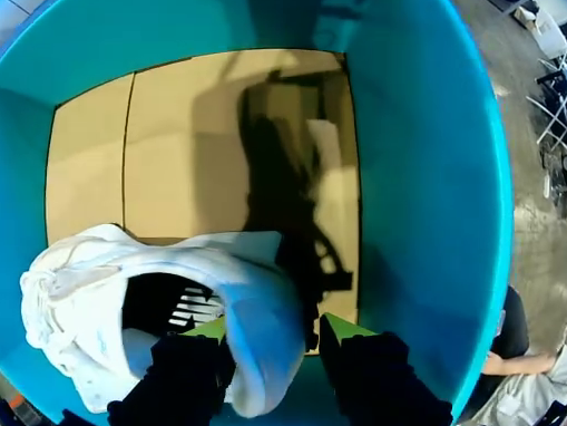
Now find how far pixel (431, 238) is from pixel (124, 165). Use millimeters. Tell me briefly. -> Around 240 mm, point to point.
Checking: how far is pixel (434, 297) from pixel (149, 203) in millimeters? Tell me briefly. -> Looks like 213 mm.
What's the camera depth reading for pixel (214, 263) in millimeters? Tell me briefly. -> Around 103 mm.
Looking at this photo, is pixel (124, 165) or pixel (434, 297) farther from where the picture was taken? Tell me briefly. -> Pixel (124, 165) sits farther back.
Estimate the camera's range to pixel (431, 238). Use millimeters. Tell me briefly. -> Roughly 89 mm from the viewpoint.
